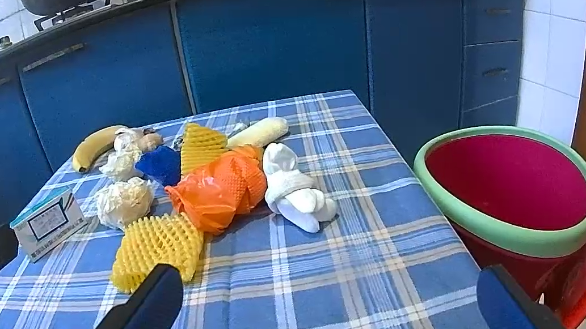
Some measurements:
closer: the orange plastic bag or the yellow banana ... The orange plastic bag.
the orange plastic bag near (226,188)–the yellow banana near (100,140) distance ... 14.7 inches.
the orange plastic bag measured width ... 2.2 inches.
